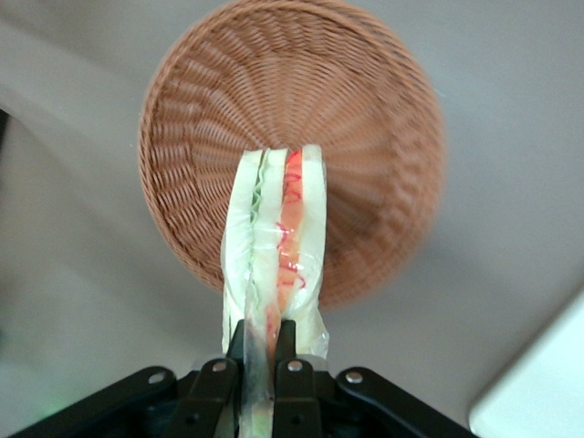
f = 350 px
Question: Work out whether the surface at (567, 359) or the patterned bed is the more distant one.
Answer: I can't answer that: there isn't a patterned bed in the photo.

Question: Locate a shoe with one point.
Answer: I can't see the shoe here.

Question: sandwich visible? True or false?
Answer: true

